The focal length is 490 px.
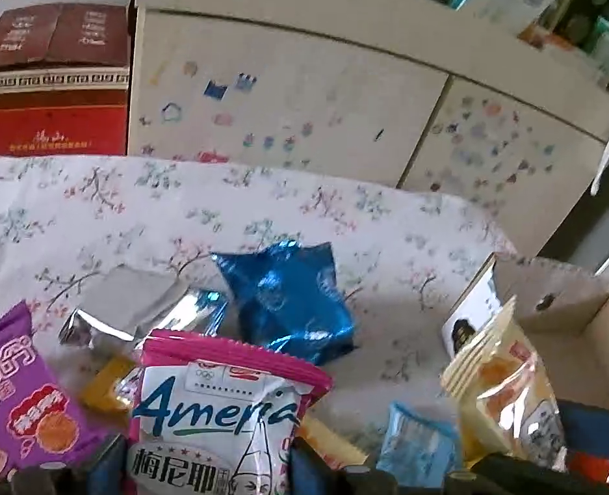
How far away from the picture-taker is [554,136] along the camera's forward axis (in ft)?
1.581

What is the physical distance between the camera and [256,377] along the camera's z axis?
14.1cm

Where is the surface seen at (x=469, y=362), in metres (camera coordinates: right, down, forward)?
(0.053, 0.034, 0.144)

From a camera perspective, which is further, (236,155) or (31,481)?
(236,155)

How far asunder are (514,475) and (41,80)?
0.600m

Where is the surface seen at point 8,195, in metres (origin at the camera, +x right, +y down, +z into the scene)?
(-0.240, -0.052, 0.347)

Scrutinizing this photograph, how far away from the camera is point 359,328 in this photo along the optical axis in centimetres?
35.2

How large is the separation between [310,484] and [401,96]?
1.260 feet

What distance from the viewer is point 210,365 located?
0.141 meters

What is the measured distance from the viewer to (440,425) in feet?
0.970

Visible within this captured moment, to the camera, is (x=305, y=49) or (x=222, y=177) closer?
(x=305, y=49)

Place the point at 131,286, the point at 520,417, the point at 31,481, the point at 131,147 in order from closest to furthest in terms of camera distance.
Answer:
the point at 31,481
the point at 520,417
the point at 131,286
the point at 131,147

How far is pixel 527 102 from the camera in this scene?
447mm

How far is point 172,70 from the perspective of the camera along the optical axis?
37.1 cm

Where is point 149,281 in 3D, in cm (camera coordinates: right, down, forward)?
(-9.4, 2.0, 28.4)

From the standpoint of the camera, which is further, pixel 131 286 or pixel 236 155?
pixel 236 155

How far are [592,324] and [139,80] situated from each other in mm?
476

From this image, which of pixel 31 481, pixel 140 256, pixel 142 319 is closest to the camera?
pixel 31 481

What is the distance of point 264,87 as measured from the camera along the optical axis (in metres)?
0.398

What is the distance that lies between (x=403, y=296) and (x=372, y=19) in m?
0.230

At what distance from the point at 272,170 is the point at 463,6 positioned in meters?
0.240

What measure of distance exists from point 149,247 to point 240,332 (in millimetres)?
107

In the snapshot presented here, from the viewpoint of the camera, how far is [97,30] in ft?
1.944
